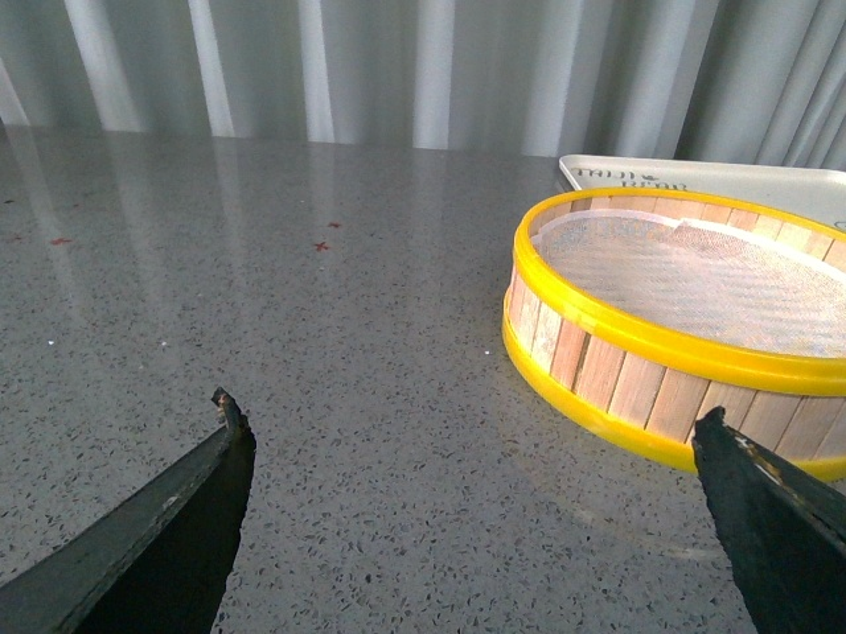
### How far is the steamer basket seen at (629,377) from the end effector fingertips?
16.0 cm

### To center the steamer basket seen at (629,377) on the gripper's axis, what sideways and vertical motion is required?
right: 8.5 cm, down: 7.0 cm

